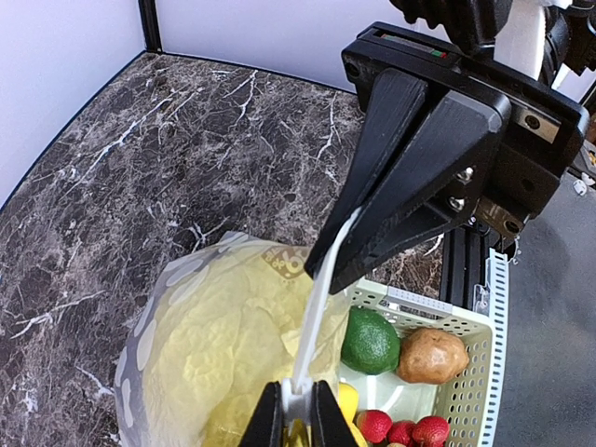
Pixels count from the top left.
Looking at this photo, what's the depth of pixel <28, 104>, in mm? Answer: It's 408 millimetres away.
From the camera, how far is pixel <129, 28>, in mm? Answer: Depth: 587 millimetres.
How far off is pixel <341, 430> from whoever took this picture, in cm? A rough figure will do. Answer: 6 centimetres from the camera.
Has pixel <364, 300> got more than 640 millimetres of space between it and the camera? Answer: No.
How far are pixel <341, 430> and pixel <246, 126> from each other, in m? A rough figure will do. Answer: 0.52 metres
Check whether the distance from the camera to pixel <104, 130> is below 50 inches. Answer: Yes.
